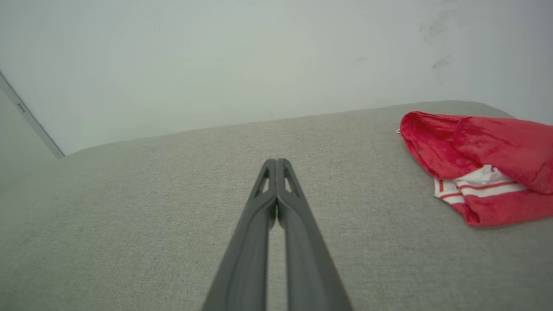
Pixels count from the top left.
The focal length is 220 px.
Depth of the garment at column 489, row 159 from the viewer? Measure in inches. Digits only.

8.5

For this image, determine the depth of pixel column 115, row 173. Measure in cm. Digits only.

41.0

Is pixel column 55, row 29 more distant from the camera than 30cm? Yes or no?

Yes.

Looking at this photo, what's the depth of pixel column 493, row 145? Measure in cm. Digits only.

21.7

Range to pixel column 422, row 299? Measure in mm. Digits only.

158

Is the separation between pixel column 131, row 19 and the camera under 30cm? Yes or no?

No.

